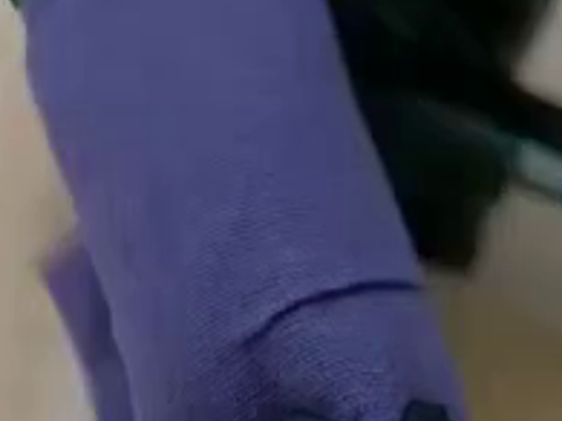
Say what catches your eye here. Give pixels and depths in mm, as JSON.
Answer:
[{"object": "towel", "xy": [208, 214], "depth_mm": 116}]

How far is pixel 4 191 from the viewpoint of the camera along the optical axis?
266 mm

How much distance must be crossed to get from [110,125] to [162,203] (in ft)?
0.05

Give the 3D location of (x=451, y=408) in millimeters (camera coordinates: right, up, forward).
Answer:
(19, -22, 103)

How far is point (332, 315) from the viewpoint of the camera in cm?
10.6

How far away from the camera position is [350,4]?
188mm

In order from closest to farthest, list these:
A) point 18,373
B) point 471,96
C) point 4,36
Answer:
point 471,96, point 18,373, point 4,36

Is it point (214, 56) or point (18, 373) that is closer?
point (214, 56)

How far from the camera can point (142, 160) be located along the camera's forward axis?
0.12m

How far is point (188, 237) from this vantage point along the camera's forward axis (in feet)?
0.38

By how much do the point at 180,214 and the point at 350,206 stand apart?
0.02 meters

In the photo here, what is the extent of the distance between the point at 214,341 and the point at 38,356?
0.13 metres

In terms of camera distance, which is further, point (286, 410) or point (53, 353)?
point (53, 353)

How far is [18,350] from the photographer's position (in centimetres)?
22.7

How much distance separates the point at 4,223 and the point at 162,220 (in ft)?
0.50

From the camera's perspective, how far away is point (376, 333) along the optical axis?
0.345 ft

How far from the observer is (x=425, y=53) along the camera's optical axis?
186 millimetres

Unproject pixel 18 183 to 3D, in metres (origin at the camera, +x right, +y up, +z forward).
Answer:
(-0.075, 0.007, 0.269)
